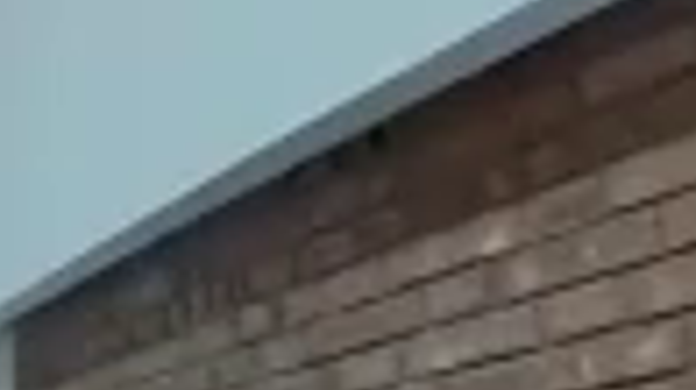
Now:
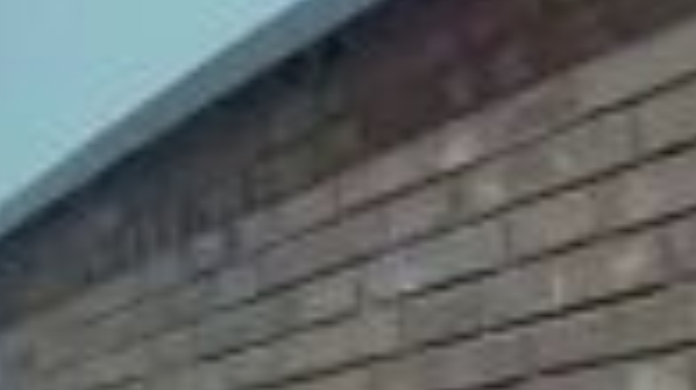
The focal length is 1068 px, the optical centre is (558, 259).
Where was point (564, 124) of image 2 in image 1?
[594, 218]
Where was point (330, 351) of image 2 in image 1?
out of view
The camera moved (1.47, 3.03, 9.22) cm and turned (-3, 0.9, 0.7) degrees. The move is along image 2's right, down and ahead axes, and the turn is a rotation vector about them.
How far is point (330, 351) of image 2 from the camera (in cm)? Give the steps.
Same point in image 1: out of view, so can't triangulate
Depth ≈ 127.0 cm
